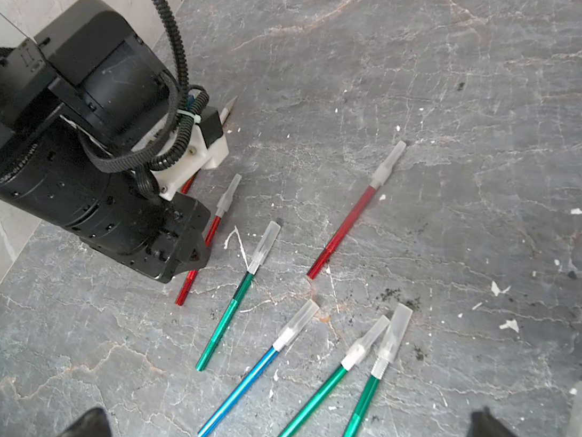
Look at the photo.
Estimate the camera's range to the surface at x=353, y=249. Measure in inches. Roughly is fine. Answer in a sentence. The depth of the surface at x=353, y=249 is 12 inches.
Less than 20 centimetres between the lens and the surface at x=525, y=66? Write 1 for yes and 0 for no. 0
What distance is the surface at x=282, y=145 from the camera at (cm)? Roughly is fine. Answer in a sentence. The distance from the camera to the surface at x=282, y=145 is 40 centimetres.
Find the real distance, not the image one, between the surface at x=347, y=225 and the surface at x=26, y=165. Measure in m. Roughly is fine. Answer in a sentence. The actual distance between the surface at x=347, y=225 and the surface at x=26, y=165 is close to 0.23 metres.
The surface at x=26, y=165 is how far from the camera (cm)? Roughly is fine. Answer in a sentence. From where the picture was taken, the surface at x=26, y=165 is about 19 centimetres away.
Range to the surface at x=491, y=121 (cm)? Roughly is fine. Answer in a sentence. The range from the camera to the surface at x=491, y=121 is 31 centimetres.
